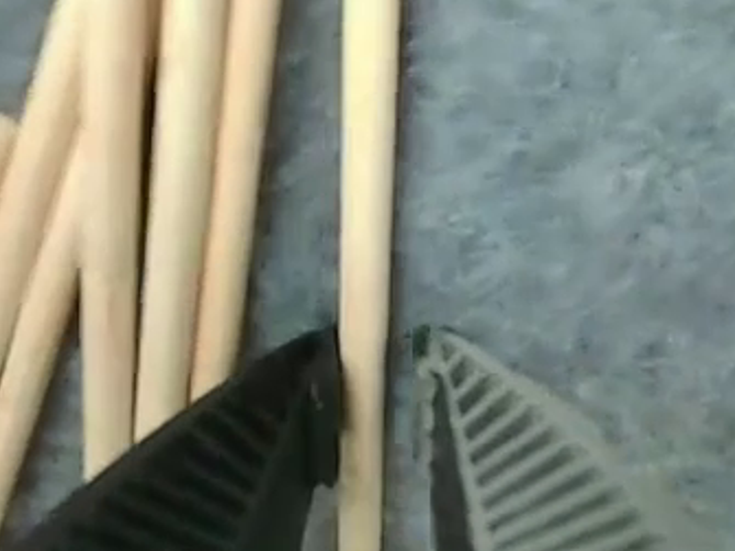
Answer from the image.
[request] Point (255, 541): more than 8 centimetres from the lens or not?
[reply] yes
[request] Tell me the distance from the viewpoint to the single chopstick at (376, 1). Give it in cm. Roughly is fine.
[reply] 10 centimetres
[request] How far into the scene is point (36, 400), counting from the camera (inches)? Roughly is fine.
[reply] 5 inches
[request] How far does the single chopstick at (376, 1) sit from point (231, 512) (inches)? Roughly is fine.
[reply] 2 inches
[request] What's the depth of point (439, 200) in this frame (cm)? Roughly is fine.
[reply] 11 centimetres
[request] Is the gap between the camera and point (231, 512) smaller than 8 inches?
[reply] yes
